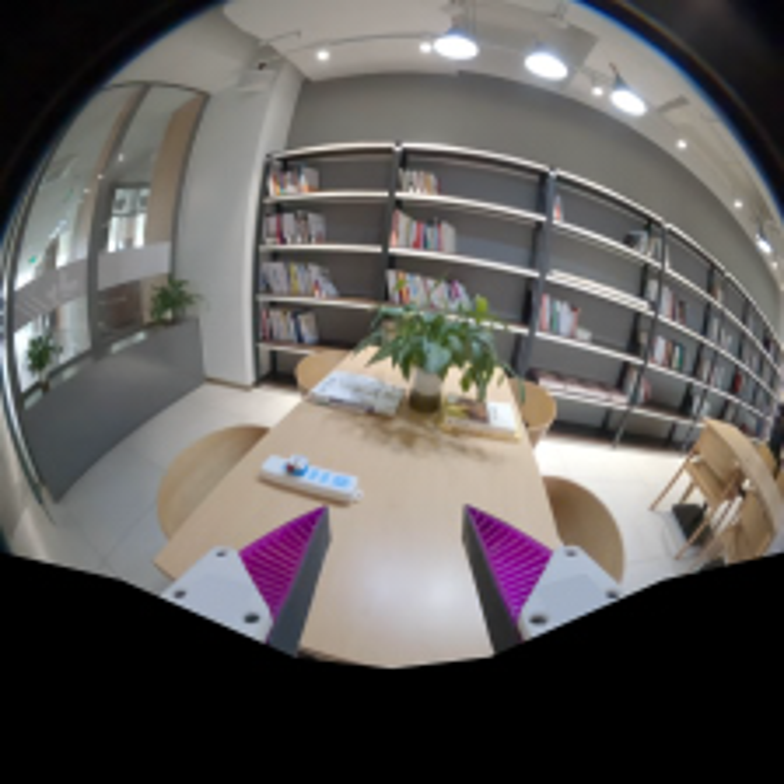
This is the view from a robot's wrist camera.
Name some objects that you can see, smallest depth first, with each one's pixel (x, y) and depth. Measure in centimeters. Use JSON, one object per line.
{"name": "white power strip", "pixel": [316, 481], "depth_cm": 54.6}
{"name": "wooden chair", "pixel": [582, 519], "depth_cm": 60.3}
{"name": "wooden chair", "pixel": [208, 460], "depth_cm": 68.3}
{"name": "green potted plant", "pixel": [425, 344], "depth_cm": 70.0}
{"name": "book", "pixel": [460, 414], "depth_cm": 82.9}
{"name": "book", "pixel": [341, 390], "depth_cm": 90.4}
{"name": "wooden chair", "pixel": [537, 411], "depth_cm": 115.9}
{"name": "wooden chair", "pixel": [320, 365], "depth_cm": 133.5}
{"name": "green potted plant", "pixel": [169, 302], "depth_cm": 200.3}

